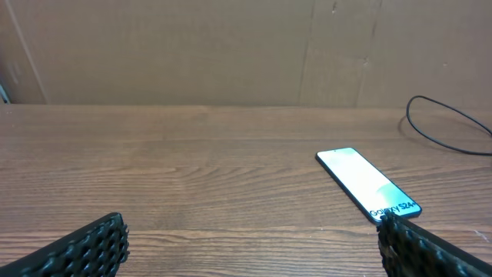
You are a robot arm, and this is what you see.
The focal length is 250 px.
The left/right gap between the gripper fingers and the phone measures 178 mm right.
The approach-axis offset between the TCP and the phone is 207 mm.
